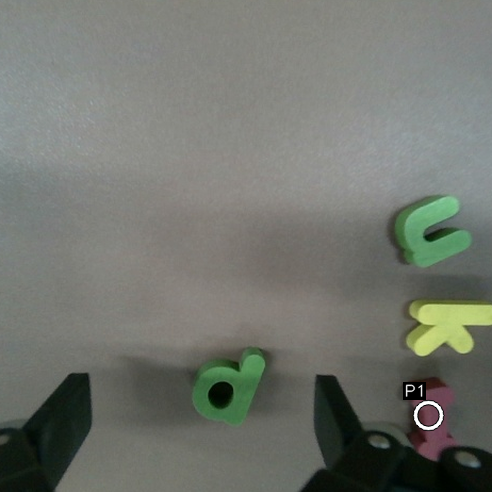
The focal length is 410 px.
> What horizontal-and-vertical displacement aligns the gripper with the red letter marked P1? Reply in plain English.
Move the gripper 9.4 centimetres to the right and 0.9 centimetres down.
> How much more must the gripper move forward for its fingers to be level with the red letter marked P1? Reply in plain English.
The red letter marked P1 is 0.6 centimetres ahead.
